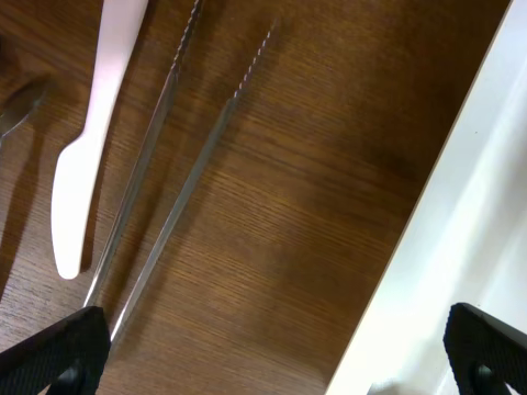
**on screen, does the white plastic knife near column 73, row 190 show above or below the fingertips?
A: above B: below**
A

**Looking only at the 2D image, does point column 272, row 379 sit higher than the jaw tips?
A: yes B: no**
B

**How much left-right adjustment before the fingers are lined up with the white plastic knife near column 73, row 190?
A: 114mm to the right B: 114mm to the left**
B

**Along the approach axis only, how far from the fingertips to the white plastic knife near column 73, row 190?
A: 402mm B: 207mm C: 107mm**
C

